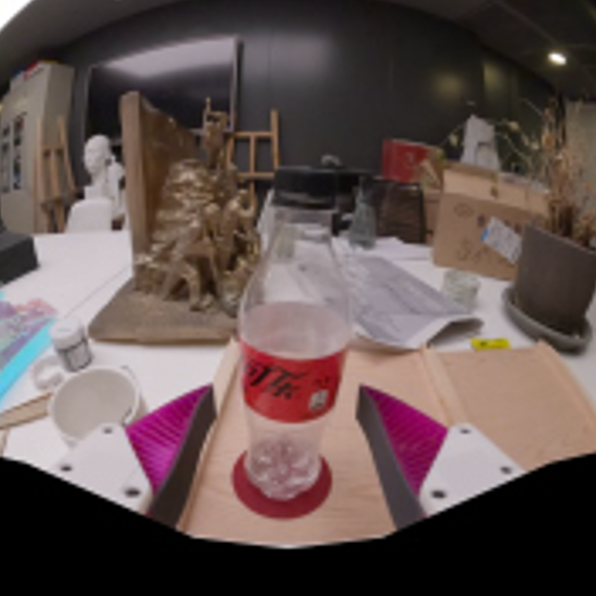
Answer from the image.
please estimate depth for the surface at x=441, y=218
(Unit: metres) 0.723 metres
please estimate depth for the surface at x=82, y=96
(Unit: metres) 1.700 metres
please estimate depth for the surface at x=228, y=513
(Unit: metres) 0.193 metres
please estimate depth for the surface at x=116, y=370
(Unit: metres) 0.219 metres
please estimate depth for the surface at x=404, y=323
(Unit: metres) 0.468 metres
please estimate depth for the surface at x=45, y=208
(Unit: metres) 1.752 metres
